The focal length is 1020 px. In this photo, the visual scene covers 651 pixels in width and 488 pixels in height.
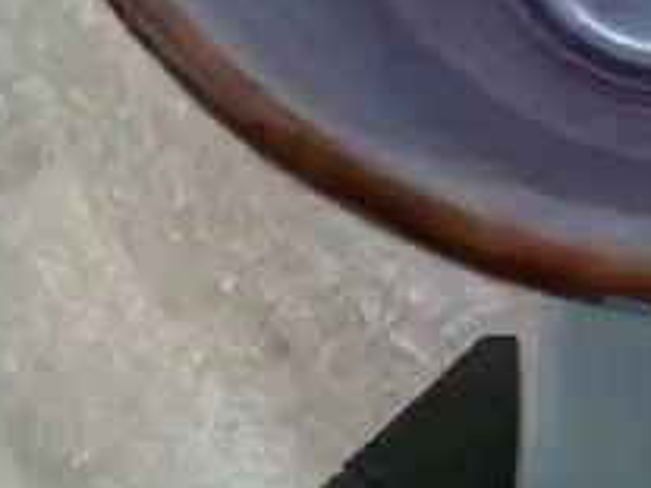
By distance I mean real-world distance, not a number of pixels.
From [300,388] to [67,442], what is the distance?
4.1 cm

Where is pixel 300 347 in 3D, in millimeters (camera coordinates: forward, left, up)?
(163, 3, -16)

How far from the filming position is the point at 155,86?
16.7 cm

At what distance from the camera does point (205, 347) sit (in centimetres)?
16.8

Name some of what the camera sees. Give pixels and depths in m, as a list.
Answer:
- pale handle (633,454): 0.076 m

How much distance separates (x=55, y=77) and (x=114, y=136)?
14 mm

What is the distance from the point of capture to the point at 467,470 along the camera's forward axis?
0.239 feet

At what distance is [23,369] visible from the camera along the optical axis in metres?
0.18

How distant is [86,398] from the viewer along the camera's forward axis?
0.575 feet

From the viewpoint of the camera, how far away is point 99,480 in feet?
0.58

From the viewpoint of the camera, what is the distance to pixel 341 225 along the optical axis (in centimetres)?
15.9

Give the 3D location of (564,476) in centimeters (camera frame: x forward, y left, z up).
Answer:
(7.8, -1.9, -1.8)

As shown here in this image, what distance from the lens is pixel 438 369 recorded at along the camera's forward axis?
0.16 m

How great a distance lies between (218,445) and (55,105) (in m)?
0.06
